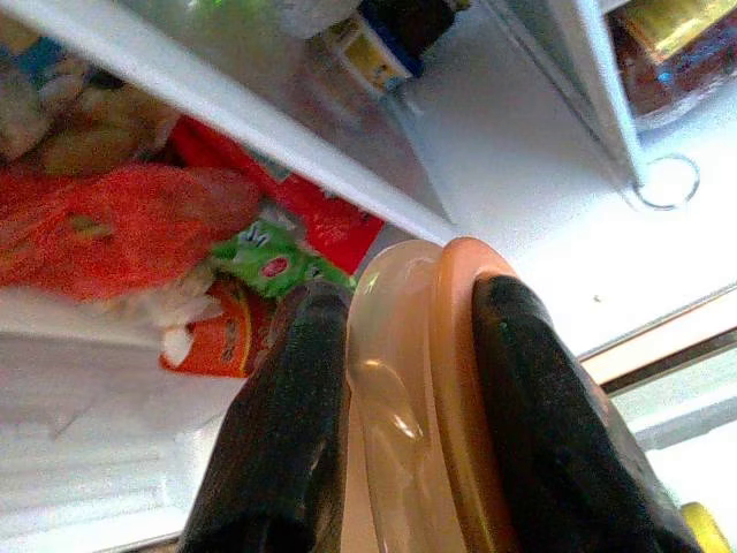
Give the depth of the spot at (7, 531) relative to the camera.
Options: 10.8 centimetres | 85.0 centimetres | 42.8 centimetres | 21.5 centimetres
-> 42.8 centimetres
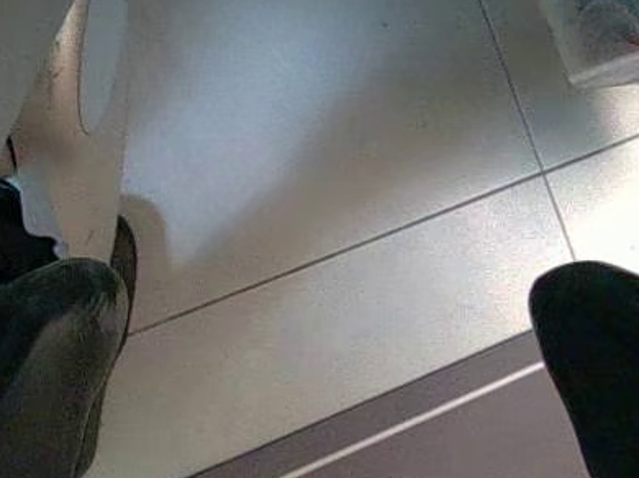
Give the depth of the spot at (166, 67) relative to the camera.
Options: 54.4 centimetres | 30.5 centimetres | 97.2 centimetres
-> 54.4 centimetres
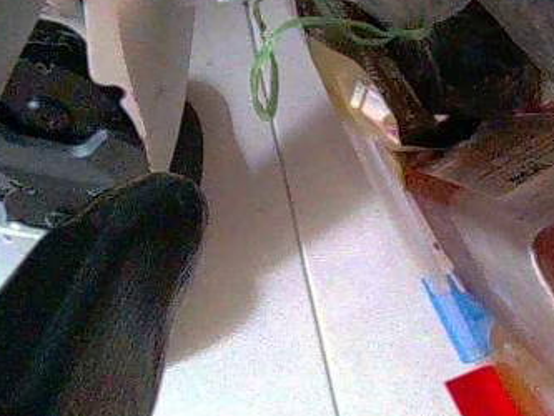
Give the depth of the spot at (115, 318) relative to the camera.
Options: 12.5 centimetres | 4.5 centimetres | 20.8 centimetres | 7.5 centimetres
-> 7.5 centimetres
